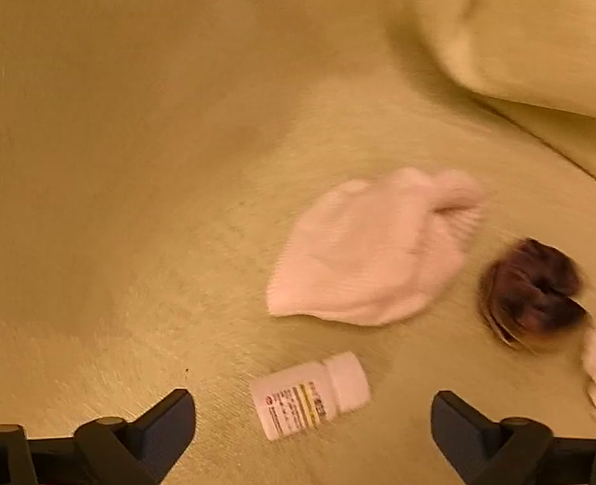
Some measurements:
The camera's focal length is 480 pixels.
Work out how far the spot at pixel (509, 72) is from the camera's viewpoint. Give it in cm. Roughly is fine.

26 cm

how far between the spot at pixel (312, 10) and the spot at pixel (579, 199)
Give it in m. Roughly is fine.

0.19 m

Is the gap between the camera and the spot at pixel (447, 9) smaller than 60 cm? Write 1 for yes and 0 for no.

1

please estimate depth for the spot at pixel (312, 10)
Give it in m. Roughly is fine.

0.22 m

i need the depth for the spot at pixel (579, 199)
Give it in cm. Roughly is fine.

27 cm

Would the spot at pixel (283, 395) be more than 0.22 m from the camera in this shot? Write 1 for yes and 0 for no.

0

